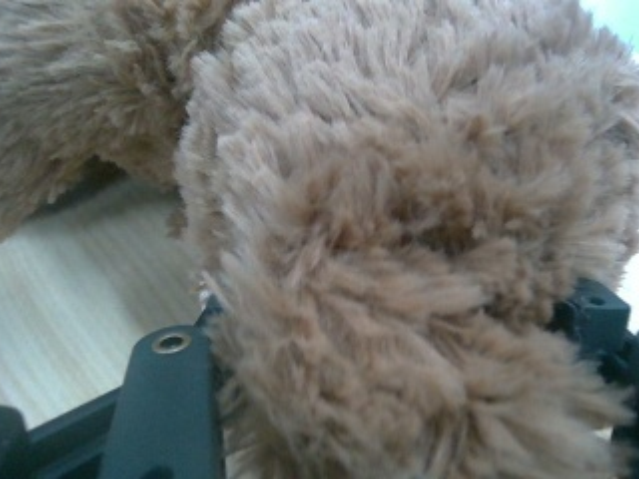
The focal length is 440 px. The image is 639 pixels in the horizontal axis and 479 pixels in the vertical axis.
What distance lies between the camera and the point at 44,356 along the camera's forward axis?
0.162 metres

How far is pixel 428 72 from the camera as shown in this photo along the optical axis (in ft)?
0.242

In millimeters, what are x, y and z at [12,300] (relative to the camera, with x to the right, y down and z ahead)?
(-121, 24, 183)

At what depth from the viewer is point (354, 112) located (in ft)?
0.242

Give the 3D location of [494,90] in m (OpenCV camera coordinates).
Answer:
(0.030, -0.025, 0.071)

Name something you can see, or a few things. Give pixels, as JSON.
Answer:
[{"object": "furry brown limb", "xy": [414, 300]}]

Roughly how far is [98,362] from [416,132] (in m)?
0.141

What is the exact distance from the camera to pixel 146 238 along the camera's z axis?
0.679ft

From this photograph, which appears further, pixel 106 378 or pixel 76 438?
pixel 106 378

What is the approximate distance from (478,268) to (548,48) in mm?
43

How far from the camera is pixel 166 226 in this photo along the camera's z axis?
0.698 feet

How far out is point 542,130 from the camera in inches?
2.76

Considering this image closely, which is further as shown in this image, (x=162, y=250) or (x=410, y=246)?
(x=162, y=250)

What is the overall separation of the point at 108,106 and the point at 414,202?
5.28 inches

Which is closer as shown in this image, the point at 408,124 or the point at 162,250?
the point at 408,124

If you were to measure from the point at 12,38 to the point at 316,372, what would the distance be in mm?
155

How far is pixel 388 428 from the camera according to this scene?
0.056 meters

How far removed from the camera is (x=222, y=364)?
2.80 inches
